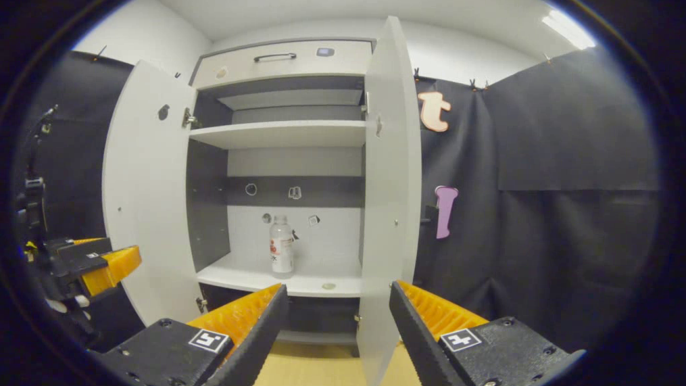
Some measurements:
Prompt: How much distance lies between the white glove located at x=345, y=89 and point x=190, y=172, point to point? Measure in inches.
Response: White glove not found.

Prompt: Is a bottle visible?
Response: Yep.

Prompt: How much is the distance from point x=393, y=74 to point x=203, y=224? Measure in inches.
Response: 24.9 inches.

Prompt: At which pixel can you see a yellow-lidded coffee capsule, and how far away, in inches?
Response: Not in this picture.

